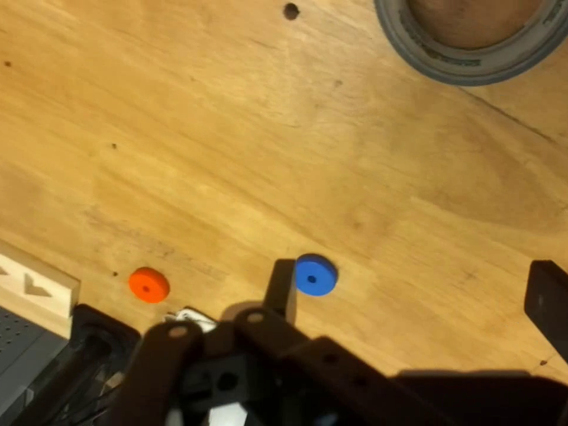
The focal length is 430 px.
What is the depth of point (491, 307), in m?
0.334
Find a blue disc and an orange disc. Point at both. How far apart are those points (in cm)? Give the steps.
Blue disc: at (316, 276), depth ≈ 35.0 cm
Orange disc: at (149, 285), depth ≈ 41.2 cm
Difference in the image plane ≈ 16.2 cm
Depth difference = 41.2 − 35.0 = 6.2 cm
Straight-line distance = √(difference in the image plane² + depth difference²) = √(16.2² + 6.2²) = 17.3 cm
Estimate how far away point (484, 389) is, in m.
0.093
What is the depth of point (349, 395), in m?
0.082
